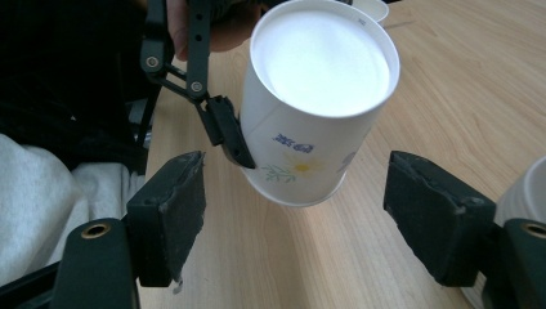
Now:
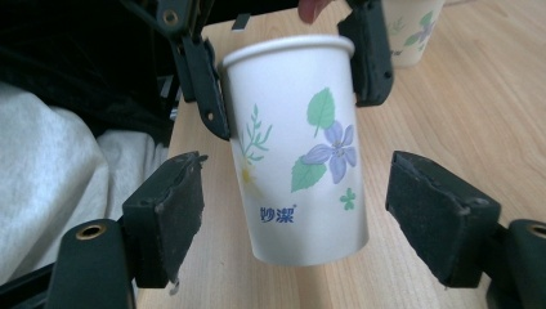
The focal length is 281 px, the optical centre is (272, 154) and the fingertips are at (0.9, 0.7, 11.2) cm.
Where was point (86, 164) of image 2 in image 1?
[66, 199]
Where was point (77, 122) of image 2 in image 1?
[52, 159]
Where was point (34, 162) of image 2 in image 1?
[11, 202]
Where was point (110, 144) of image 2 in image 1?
[85, 177]
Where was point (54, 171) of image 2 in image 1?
[34, 209]
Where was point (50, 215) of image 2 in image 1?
[33, 252]
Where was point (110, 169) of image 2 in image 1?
[89, 202]
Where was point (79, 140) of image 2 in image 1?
[56, 177]
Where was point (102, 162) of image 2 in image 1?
[81, 196]
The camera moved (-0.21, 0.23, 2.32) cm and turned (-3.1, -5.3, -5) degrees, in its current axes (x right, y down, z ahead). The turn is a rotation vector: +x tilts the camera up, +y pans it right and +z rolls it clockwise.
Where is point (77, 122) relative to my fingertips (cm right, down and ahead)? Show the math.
Same point in image 1: (52, 159)
Lens distortion: small, but the point shifts too little to triangulate reliably
Depth by eye: about 24.8 cm
Right of the camera: about -17.4 cm
Down from the camera: about -2.8 cm
Offset = (right, down, depth) - fingertips = (-17.4, -2.8, 24.8) - (0.9, 0.7, 11.2) = (-18.3, -3.5, 13.6) cm
Between the fingers? no
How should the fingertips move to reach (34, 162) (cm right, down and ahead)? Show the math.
Same point in image 1: (11, 202)
Lens distortion: small
Without the rotation = (11, 202) rotated by (3.1, 5.3, 5) degrees = (55, 164)
Disparity in x = 55 - 34 = 21 px
Pixels from centre = 55 - 272 = -217 px
Depth = (focal length * move right - pixels from centre * move ahead) / disparity = (281 * (-0.21) - (-217) * 2.32) / 21 = (-59.01 - (-503.44)) / 21 = 444.43 / 21 = 21.2 cm
Right of the camera: about -18.2 cm
Down from the camera: about 0.7 cm
Offset = (right, down, depth) - fingertips = (-18.2, 0.7, 21.2) - (0.9, 0.7, 11.2) = (-19.1, 0.0, 10.0) cm
Between the fingers? no
